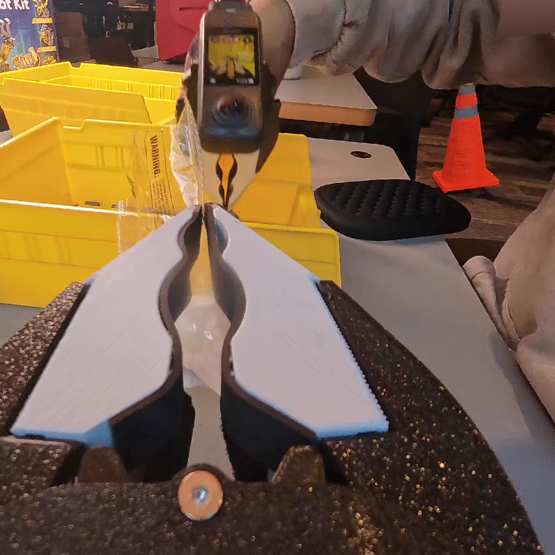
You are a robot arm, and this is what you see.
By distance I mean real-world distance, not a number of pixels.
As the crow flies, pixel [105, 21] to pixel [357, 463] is 4.561 meters.
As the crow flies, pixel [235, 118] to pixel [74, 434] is 0.220 meters.
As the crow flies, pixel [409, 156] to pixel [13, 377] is 1.226 meters.
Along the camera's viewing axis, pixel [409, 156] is 1.161 meters out.
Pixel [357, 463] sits 0.065 meters from the camera.
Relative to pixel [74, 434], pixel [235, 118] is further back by 0.179 meters.
